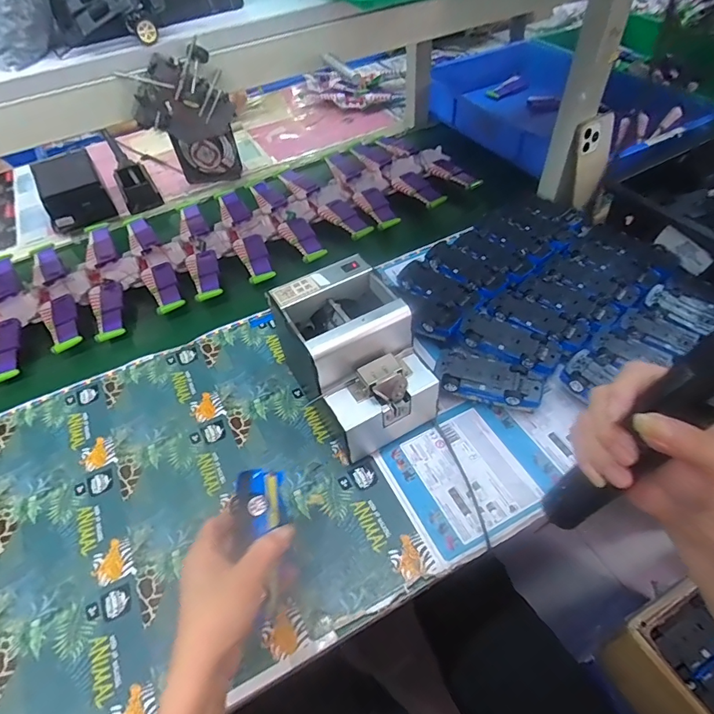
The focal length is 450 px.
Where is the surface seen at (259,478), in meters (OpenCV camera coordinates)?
(-0.089, 0.111, 0.412)

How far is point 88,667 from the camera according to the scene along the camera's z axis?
41.8 centimetres

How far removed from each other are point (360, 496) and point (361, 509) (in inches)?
0.61

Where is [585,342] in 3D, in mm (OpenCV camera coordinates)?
(294, -18, 581)

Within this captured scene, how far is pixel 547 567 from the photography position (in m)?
1.113

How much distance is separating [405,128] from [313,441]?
2.904 feet

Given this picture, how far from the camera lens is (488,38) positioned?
63.28 inches

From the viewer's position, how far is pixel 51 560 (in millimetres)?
484

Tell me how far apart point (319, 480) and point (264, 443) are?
0.292 feet

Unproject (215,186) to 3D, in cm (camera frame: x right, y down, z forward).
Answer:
(-30.9, -37.1, 98.3)

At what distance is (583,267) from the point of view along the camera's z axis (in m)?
0.668

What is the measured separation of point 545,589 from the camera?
1.088 meters

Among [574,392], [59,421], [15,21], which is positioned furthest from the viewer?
[59,421]

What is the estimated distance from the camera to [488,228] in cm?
75.0

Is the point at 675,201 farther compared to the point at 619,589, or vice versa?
the point at 619,589

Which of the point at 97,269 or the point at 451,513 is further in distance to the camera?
the point at 97,269

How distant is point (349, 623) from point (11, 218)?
1.056 metres

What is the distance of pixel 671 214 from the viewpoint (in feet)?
2.100

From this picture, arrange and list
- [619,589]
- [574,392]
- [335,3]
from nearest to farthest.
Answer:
[335,3], [574,392], [619,589]

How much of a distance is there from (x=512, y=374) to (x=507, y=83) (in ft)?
3.300

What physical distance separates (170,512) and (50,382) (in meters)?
0.350

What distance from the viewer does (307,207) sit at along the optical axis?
86.7 cm

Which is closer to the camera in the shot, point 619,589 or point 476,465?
point 476,465
